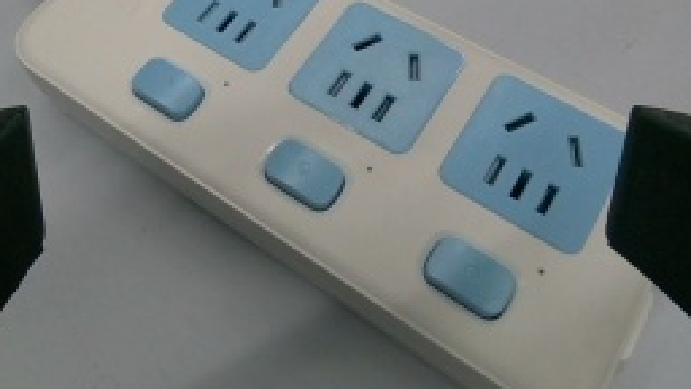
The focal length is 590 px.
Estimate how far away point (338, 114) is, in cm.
14.3
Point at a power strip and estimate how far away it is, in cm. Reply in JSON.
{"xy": [392, 158], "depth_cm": 13.7}
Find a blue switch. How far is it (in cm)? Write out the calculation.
Position in the image: (465, 274)
Edge pixels: (456, 298), (484, 255)
Size in pixels = √((484 − 456)² + (298 − 255)²) = 51 px
Physical size ≈ 1.1 cm
Depth = focal length × physical size ÷ size in pixels = 590 × 1.1 ÷ 51 = 12.7 cm
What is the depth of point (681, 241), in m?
0.080
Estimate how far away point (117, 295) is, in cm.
15.7
